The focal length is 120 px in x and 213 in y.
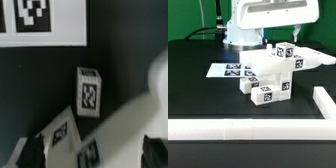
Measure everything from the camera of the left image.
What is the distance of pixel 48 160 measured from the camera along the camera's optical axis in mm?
128

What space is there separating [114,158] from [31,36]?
5.62 inches

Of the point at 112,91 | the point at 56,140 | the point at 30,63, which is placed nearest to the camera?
the point at 56,140

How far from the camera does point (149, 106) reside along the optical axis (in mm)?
104

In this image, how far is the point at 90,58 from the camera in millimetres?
182

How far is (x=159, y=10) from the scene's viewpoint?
7.21 inches

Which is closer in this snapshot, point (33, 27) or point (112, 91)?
point (33, 27)

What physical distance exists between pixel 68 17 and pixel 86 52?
38 mm

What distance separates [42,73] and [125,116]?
125 millimetres

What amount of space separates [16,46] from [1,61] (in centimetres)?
2.5

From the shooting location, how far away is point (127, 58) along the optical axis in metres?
0.19

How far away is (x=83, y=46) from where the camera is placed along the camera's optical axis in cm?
17.8

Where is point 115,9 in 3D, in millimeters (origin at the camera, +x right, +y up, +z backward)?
(45, 61, -176)

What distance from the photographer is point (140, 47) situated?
0.619 ft

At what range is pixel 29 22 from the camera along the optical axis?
16.5 centimetres

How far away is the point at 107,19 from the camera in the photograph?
17.7 cm

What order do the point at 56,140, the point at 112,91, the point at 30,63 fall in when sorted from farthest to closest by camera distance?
1. the point at 112,91
2. the point at 30,63
3. the point at 56,140

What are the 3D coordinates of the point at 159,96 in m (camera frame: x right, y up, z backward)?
(0.064, -0.007, -0.103)

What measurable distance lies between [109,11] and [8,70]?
15.5cm

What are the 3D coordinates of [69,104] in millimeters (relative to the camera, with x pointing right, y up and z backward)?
(-25, -20, -190)

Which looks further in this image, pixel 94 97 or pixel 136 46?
pixel 136 46

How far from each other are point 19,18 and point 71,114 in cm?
10.4

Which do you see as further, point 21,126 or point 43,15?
point 21,126
